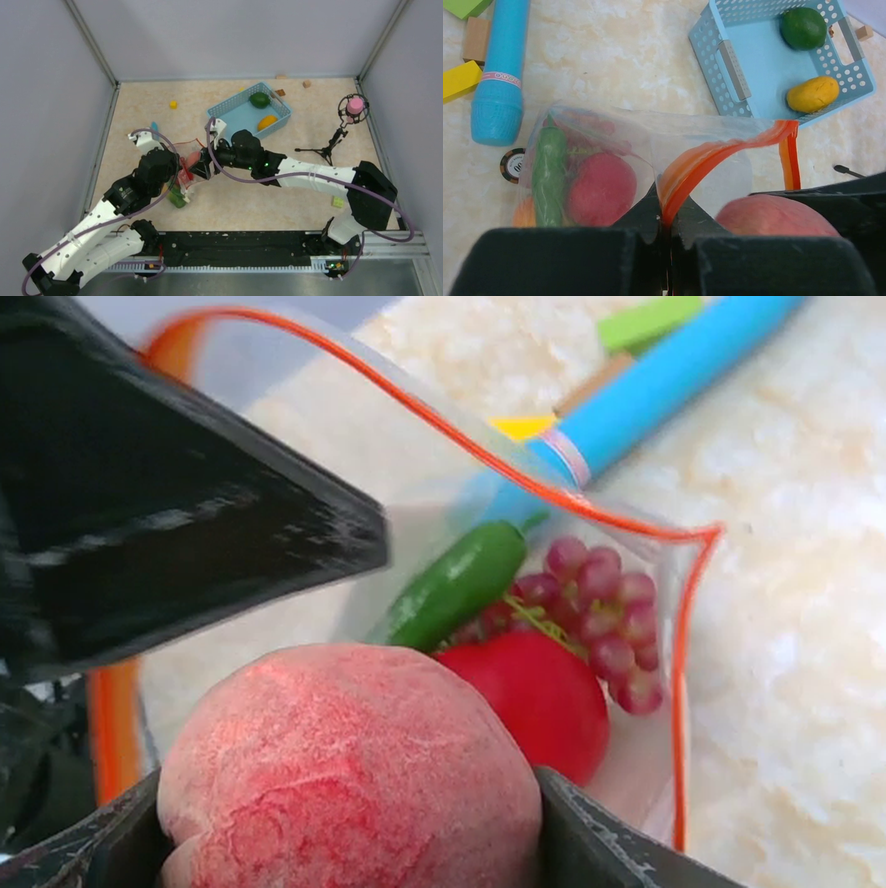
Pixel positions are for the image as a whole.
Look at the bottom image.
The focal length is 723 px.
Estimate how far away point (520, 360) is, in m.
0.446
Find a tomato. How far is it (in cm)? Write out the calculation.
Location: (539, 694)
Edge pixels: (490, 638), (601, 760)
Size in pixels = √((601 - 490)² + (760 - 638)²) = 165 px
Physical size ≈ 6.7 cm
Distance = focal length · physical size / size in pixels = 723 · 6.7 / 165 = 29.4 cm
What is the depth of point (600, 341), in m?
0.425
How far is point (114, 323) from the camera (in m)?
0.515
